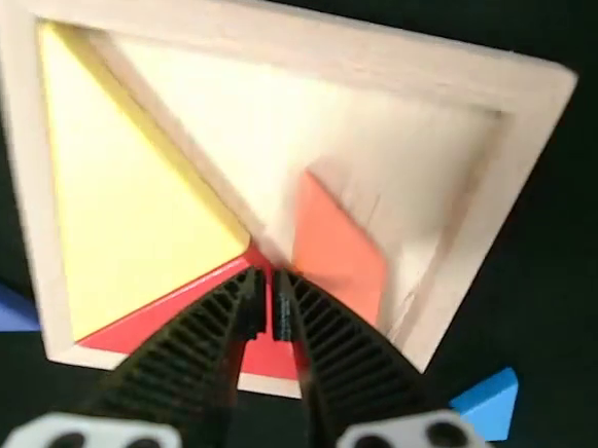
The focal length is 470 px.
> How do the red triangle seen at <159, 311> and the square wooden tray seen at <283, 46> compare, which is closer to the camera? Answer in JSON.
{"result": "square wooden tray"}
